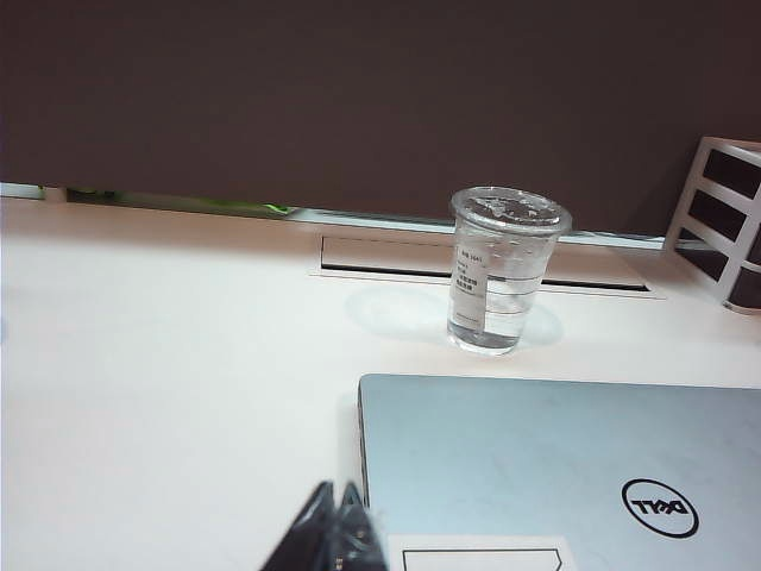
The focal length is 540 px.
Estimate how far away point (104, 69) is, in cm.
58.1
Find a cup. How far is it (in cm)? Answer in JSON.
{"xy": [508, 228], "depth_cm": 39.5}
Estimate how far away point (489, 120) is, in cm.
63.4
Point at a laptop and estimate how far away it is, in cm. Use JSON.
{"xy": [640, 475], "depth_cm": 31.9}
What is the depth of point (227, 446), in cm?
32.7
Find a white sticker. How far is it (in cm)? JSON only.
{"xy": [471, 261], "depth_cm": 42.1}
